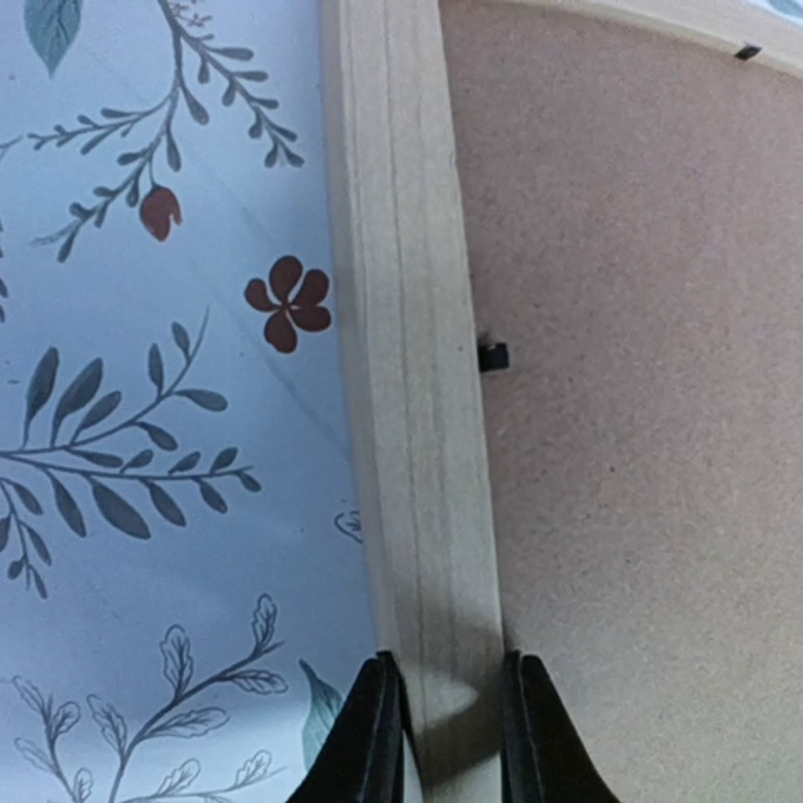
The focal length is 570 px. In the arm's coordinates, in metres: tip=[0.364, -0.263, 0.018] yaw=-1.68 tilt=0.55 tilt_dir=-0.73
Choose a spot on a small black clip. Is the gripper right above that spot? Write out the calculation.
Small black clip: pixel (494, 358)
Going straight down, the gripper lands at: (430, 652)
Error right in the image ≈ 0.012 m
Error up in the image ≈ 0.059 m
Image right, in the arm's axes = (cos(yaw), sin(yaw)) = (cos(-1.68), sin(-1.68)) = (-0.109, -0.994)
Image up, in the arm's axes = (-sin(yaw), cos(yaw)) = (0.994, -0.109)
Move = error right * image right + error up * image up = 0.012 * (-0.109, -0.994) + 0.059 * (0.994, -0.109) = (0.057, -0.018) m
New position = tip + move = (0.364, -0.263) + (0.057, -0.018) = (0.421, -0.281) m
Distance to move = sqrt(0.057^2 + (-0.018)^2) = 0.060 m
Lined up (within 0.02 m)? 0.060 >= 0.02, so no
